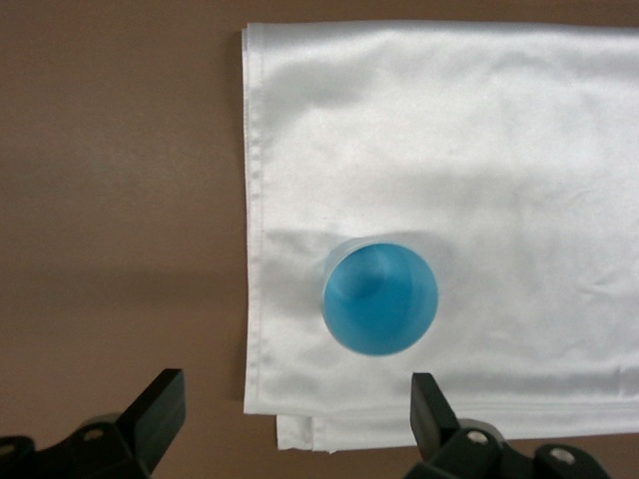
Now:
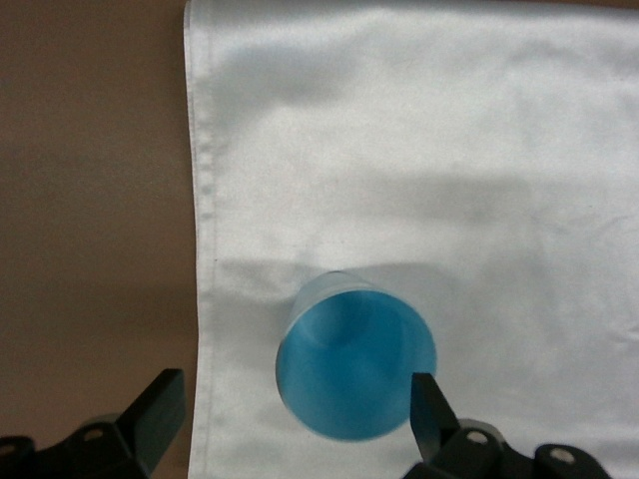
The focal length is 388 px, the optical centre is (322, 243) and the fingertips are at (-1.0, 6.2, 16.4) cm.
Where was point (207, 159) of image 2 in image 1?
[256, 151]
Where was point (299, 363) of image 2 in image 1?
[333, 307]
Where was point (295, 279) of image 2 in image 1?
[325, 245]
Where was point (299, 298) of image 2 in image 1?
[328, 260]
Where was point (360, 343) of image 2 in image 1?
[378, 296]
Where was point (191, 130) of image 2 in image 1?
[245, 128]
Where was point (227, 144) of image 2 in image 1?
[272, 138]
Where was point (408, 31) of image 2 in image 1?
[413, 47]
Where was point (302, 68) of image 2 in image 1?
[330, 78]
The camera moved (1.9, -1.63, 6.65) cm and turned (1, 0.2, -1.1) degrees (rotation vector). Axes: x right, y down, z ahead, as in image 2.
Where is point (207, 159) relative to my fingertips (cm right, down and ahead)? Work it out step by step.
Match in image 1: (256, 151)
Lens distortion: small
With the camera's turn undone = (256, 151) rotated by (-1, -0.2, 1.1) degrees = (257, 157)
Parallax in x = 257 - 207 = 50 px
Pixels from centre = 257 - 322 = -65 px
Depth = (focal length * move right - pixels from centre * move ahead) / parallax = (388 * 1.9 - (-65) * 6.65) / 50 = (737.2 - (-432.25)) / 50 = 1169.45 / 50 = 23.4 cm
Right of the camera = (x - centre x) * depth / focal length = (207 - 322) * 23.4 / 388 = -6.9 cm
Down from the camera = (y - centre y) * depth / focal length = (159 - 243) * 23.4 / 388 = -5.1 cm
From the fingertips = (right, down, depth) - fingertips = (-6.9, -5.1, 23.4) - (-1.0, 6.2, 16.4) = (-5.9, -11.3, 7.0) cm
If I closed now, would that point be between the fingertips? no
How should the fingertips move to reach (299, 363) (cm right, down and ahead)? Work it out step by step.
Match in image 1: (333, 307)
Lens distortion: small
With the camera's turn undone = (333, 307) rotated by (-1, -0.2, 1.1) degrees = (330, 314)
Parallax in y = 314 - 363 = -49 px
Pixels from centre = 314 - 243 = 71 px
Depth = (focal length * move down - pixels from centre * move ahead) / parallax = (388 * (-1.63) - 71 * 6.65) / (-49) = (-632.44 - 472.15) / (-49) = -1104.59 / (-49) = 22.5 cm
Right of the camera = (x - centre x) * depth / focal length = (299 - 322) * 22.5 / 388 = -1.3 cm
Down from the camera = (y - centre y) * depth / focal length = (363 - 243) * 22.5 / 388 = 7.0 cm
From the fingertips = (right, down, depth) - fingertips = (-1.3, 7.0, 22.5) - (-1.0, 6.2, 16.4) = (-0.3, 0.8, 6.1) cm
If I closed now, would that point be between the fingertips? no
